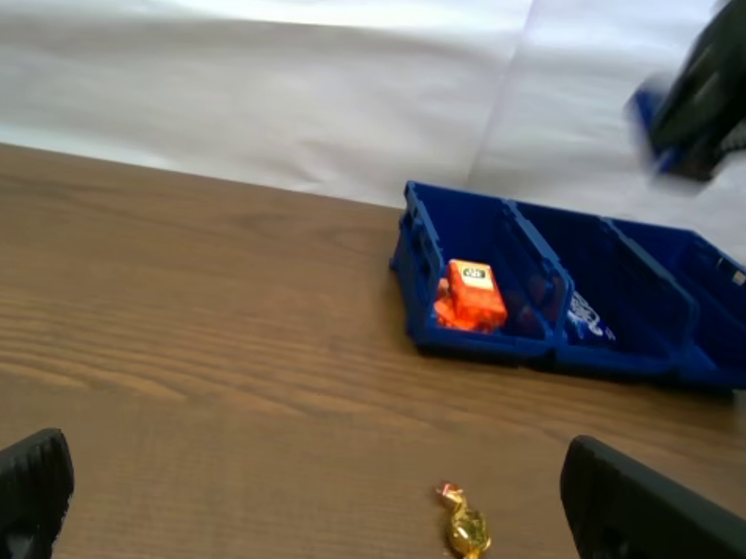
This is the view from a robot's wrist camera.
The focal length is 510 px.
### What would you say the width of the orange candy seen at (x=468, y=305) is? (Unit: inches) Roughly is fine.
2 inches

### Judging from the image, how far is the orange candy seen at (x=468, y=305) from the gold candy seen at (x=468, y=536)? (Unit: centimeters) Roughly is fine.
17 centimeters

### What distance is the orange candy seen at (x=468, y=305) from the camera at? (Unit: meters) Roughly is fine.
0.39 meters

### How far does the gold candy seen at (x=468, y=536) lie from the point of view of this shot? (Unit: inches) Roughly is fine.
10 inches

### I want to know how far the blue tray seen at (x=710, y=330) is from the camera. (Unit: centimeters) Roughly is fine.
45 centimeters

